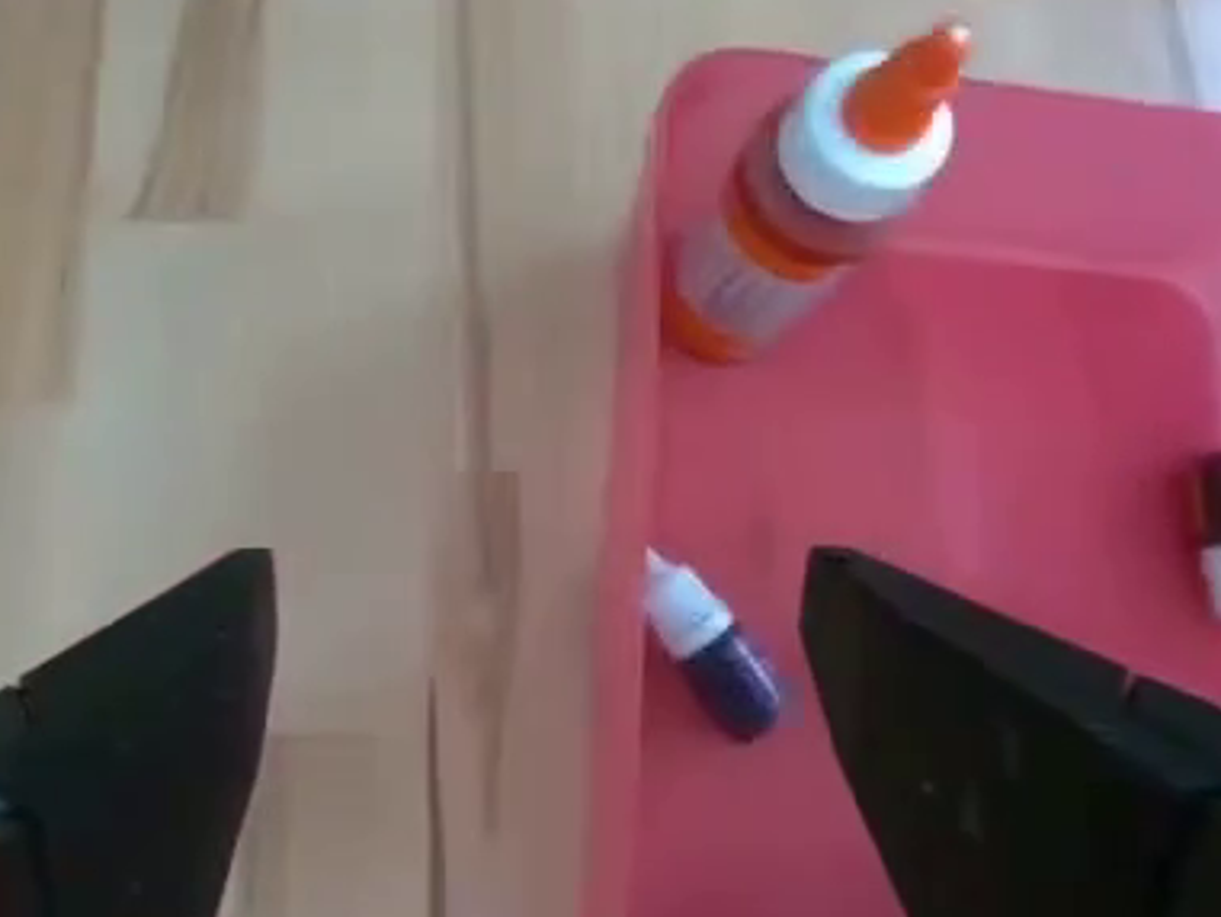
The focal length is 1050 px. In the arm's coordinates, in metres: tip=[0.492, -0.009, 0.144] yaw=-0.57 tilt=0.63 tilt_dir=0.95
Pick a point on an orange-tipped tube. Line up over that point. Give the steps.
Orange-tipped tube: pixel (809, 193)
Where the gripper would land: (493, 678)
Gap right in the picture ≈ 0.054 m
Gap up in the picture ≈ 0.084 m
Picture right, in the arm's axes = (cos(yaw), sin(yaw)) = (cos(-0.57), sin(-0.57)) = (0.842, -0.540)
Picture up, in the arm's axes = (-sin(yaw), cos(yaw)) = (0.540, 0.842)
Move = gap right * picture right + gap up * picture up = 0.054 * (0.842, -0.540) + 0.084 * (0.540, 0.842) = (0.091, 0.042) m
Goal = tip + move = (0.492, -0.009) + (0.091, 0.042) = (0.583, 0.033) m
Distance to move = sqrt(0.091^2 + 0.042^2) = 0.100 m
Lined up before moving (within 0.02 m)? 0.100 >= 0.02, so no
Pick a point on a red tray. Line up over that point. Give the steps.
Red tray: pixel (985, 498)
Where the gripper would land: (493, 678)
Gap right in the picture ≈ 0.130 m
Gap up in the picture ≈ 0.046 m
Picture right, in the arm's axes = (cos(yaw), sin(yaw)) = (cos(-0.57), sin(-0.57)) = (0.842, -0.540)
Picture up, in the arm's axes = (-sin(yaw), cos(yaw)) = (0.540, 0.842)
Move = gap right * picture right + gap up * picture up = 0.130 * (0.842, -0.540) + 0.046 * (0.540, 0.842) = (0.134, -0.031) m
Goal = tip + move = (0.492, -0.009) + (0.134, -0.031) = (0.626, -0.040) m
Distance to move = sqrt(0.134^2 + (-0.031)^2) = 0.138 m
Lined up before moving (within 0.02 m)? 0.138 >= 0.02, so no
